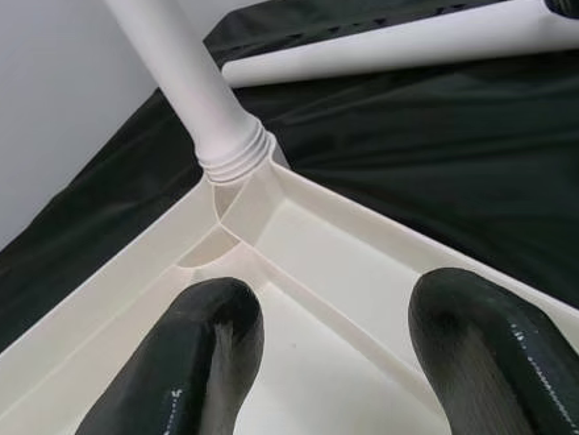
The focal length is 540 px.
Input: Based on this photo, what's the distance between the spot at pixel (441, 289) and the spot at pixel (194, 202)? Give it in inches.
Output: 8.4in
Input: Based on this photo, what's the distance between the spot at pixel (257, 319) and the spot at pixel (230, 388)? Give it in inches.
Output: 0.7in
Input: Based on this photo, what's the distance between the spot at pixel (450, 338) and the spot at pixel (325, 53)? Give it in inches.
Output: 14.0in
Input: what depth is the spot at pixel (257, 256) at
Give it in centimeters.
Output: 27.8cm
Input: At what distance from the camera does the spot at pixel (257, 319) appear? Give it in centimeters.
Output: 9.4cm
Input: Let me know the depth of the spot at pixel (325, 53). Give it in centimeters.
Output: 40.7cm
